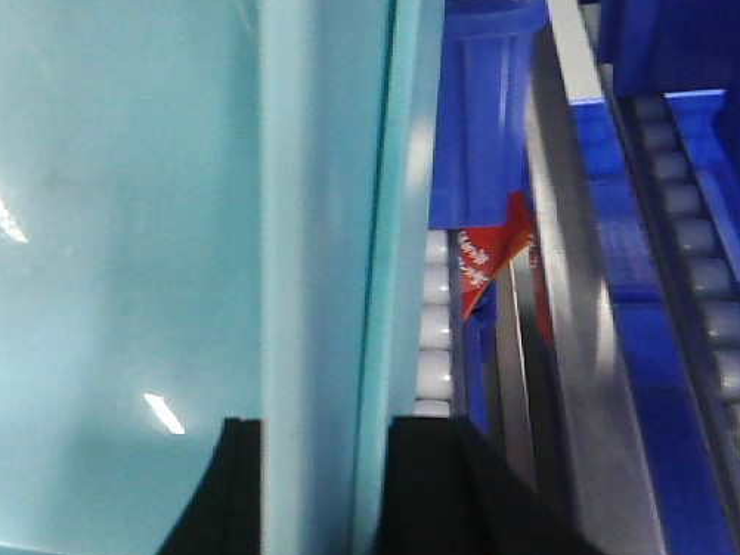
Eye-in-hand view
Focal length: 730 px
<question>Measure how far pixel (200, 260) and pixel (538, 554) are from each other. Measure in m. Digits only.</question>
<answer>0.139</answer>
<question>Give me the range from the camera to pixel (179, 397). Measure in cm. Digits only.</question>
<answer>20.7</answer>
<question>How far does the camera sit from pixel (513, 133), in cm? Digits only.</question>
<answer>45.1</answer>
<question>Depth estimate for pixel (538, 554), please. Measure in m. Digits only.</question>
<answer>0.081</answer>
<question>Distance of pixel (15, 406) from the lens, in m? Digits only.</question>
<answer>0.213</answer>
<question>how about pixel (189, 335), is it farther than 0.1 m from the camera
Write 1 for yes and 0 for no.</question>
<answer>1</answer>
